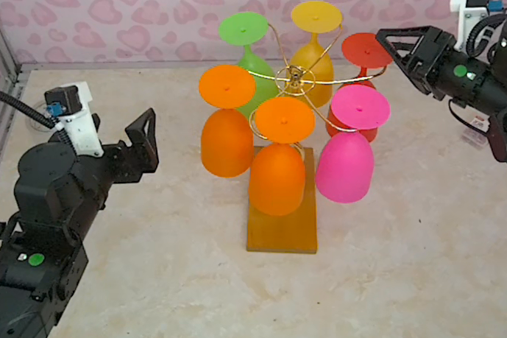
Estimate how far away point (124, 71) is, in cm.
122.0
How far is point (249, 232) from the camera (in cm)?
95.4
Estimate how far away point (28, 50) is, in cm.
123.8
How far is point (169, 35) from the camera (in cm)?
120.6
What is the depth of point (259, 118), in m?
0.696
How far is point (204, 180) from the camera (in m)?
1.038
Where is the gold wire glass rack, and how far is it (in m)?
(266, 233), 0.947 m
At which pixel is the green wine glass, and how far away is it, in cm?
(246, 29), 82.3 cm
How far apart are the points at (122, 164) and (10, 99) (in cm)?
15.4
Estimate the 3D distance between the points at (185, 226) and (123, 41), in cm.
46.1
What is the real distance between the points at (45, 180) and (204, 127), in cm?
30.1
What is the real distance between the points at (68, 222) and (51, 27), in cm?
69.5
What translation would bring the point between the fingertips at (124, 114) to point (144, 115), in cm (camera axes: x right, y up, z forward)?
3.6, -0.2, -4.8
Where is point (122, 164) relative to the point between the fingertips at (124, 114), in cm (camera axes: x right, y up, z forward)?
1.6, -6.1, -8.7
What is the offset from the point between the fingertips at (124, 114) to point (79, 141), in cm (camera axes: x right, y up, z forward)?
-3.0, -3.2, -10.5
